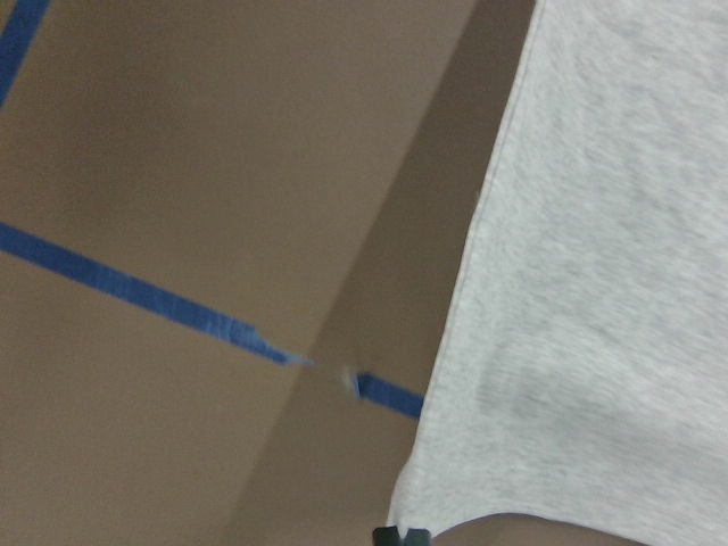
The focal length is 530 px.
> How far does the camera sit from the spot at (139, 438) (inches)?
8.2 inches from the camera.
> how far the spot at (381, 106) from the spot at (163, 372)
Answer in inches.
approx 5.3 inches
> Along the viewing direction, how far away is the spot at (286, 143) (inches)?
The spot at (286, 143) sits about 8.0 inches away.
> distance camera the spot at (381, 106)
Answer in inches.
8.1 inches.
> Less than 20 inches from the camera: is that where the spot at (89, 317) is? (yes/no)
yes
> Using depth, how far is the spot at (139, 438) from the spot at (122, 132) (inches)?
About 4.6 inches.
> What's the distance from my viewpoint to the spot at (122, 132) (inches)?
Looks like 7.7 inches.
